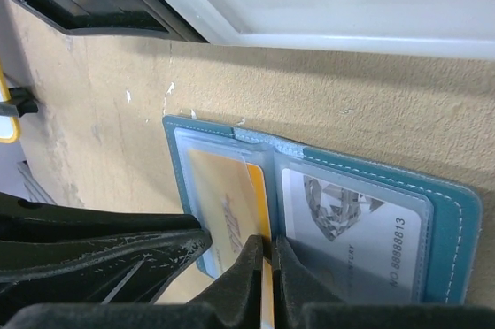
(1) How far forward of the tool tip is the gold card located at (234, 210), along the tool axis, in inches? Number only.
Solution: 0.7
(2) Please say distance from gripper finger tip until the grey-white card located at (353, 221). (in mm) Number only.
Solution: 46
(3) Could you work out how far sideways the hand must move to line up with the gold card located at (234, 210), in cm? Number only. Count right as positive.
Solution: -1.6
